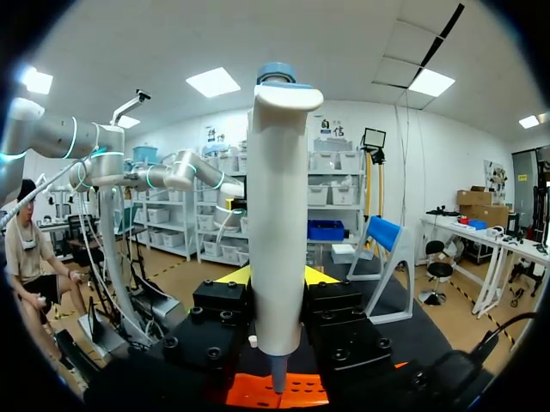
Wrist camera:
Query: Is point (x=381, y=261) less than 1 m away from where the picture was taken?
A: No B: Yes
Result: B
Query: Is point (x=190, y=217) less than 2 m away from where the picture was taken?
A: Yes B: No
Result: B
Query: Is point (x=340, y=172) less than 4 m away from where the picture was taken?
A: No B: Yes
Result: B
Query: Is point (x=239, y=235) less than 5 m away from where the picture was taken?
A: No B: Yes
Result: B
Query: Is point (x=161, y=100) less than 4.4 m away from where the picture was taken?
A: No B: Yes
Result: B
